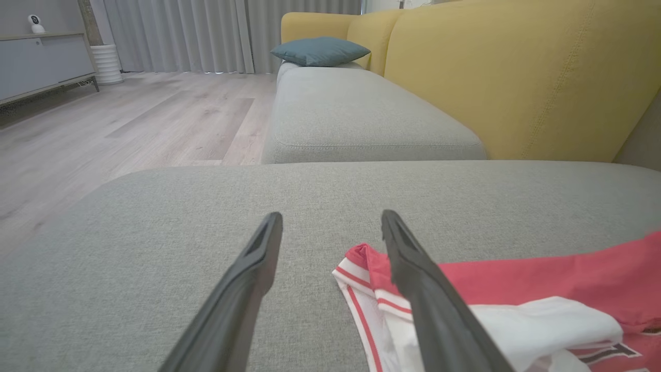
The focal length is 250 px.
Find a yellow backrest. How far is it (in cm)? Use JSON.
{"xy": [516, 77], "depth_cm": 57.6}
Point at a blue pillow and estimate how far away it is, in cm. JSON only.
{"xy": [320, 49], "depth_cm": 147.4}
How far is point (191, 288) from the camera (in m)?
0.197
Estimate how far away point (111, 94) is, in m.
2.148
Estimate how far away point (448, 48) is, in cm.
83.6
